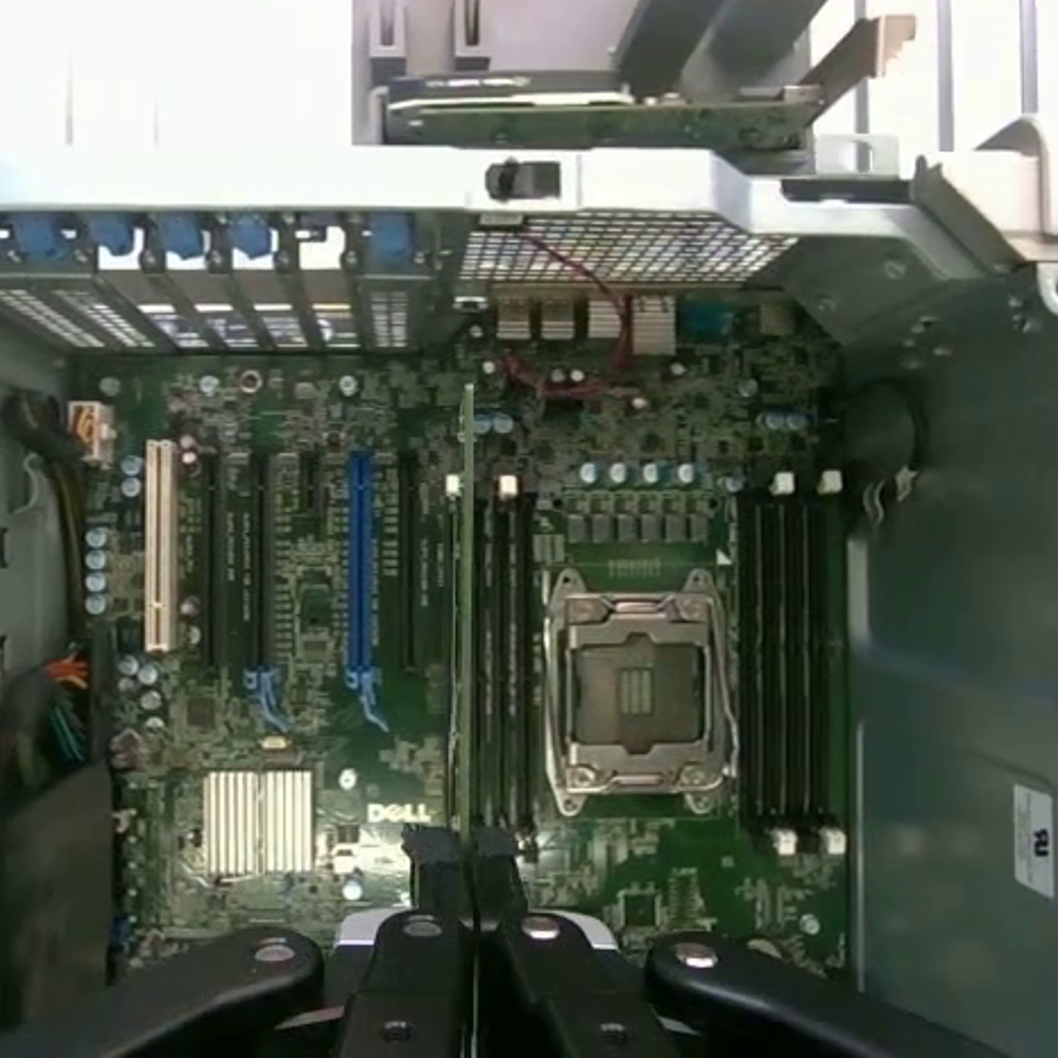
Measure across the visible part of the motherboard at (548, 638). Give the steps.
True span: about 30.7 cm
Endpoints: (116, 647), (844, 632)
Span in pixels = sqrt((844 - 116)^2 + (647 - 632)^2) = 728 px
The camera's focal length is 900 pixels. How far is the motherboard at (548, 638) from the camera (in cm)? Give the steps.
Distance from the camera = focal length * true span / span in pixels = 900 * 30.7 / 728 = 38.0 cm
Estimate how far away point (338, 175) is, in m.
0.23
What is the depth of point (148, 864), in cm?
37.0
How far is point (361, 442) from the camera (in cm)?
37.7
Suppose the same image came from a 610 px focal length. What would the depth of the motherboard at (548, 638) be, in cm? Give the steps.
Distance from the camera = focal length * true span / span in pixels = 610 * 30.7 / 728 = 25.7 cm
